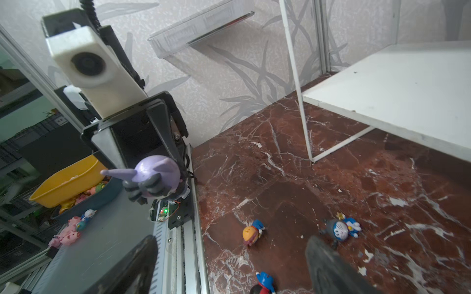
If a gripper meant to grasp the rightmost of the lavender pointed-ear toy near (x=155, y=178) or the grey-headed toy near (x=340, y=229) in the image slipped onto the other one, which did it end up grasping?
The lavender pointed-ear toy.
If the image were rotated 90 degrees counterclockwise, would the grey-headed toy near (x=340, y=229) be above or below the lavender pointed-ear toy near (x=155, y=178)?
Above.
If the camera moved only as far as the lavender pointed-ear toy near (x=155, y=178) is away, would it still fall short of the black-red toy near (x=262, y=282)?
Yes.
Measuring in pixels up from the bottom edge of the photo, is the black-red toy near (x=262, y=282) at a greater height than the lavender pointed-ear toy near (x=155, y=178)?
No.
